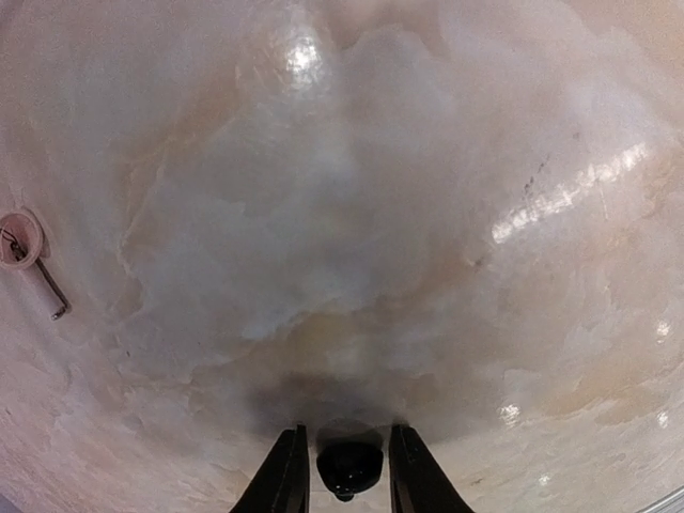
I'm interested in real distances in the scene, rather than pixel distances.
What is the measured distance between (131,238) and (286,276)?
3.7cm

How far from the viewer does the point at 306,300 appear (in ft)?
0.255

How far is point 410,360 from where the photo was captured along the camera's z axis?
0.082 meters

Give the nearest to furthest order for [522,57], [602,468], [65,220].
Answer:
1. [522,57]
2. [65,220]
3. [602,468]

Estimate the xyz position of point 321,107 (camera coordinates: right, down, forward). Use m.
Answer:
(-0.004, -0.026, 0.061)

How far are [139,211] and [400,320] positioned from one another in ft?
0.197

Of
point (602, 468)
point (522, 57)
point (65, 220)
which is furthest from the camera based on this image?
point (602, 468)

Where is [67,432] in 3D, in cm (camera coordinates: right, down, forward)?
(-11.6, 7.4, 11.8)

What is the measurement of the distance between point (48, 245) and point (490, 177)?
10.6 centimetres

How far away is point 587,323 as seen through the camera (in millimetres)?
75

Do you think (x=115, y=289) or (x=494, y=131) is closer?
(x=494, y=131)

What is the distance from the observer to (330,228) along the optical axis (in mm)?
70

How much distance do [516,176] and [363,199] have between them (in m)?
0.029

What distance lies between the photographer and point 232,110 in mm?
62

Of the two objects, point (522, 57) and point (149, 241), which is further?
point (149, 241)

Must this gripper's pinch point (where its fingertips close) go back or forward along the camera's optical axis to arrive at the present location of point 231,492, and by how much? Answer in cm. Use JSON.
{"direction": "forward", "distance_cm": 2.3}

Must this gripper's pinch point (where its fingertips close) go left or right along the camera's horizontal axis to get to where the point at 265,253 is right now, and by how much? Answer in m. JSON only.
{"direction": "left", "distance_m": 0.017}

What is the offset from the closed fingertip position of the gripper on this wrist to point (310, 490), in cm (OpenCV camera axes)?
(-1.2, 2.7, 1.5)

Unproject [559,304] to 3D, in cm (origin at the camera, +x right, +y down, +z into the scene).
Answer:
(4.7, 1.0, 7.3)

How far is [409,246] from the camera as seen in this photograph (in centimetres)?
7.1

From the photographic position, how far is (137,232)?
74 mm

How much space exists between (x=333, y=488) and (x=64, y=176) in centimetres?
10.5

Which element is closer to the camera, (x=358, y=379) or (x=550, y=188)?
(x=550, y=188)

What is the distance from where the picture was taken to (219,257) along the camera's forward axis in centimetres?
7.5

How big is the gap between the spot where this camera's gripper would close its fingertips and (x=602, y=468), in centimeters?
9.7

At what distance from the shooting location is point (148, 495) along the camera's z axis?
0.131 metres
